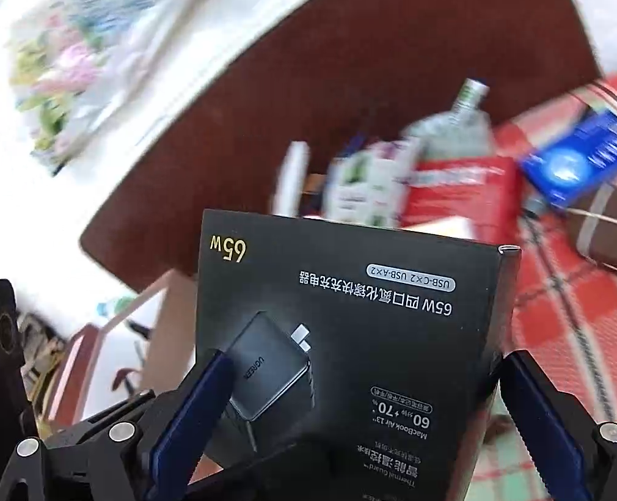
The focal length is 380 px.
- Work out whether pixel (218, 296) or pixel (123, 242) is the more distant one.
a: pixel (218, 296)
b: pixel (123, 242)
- b
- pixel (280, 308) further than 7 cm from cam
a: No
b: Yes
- b
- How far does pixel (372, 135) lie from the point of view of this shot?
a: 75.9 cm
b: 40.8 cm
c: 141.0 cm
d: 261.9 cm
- b
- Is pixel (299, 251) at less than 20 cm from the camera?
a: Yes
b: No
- a
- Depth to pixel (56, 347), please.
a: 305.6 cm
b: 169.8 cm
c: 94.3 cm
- c
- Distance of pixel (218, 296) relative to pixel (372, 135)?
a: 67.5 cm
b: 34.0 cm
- b
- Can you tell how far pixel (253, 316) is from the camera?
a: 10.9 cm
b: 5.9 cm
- a
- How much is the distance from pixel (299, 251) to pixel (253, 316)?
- 2.6 cm
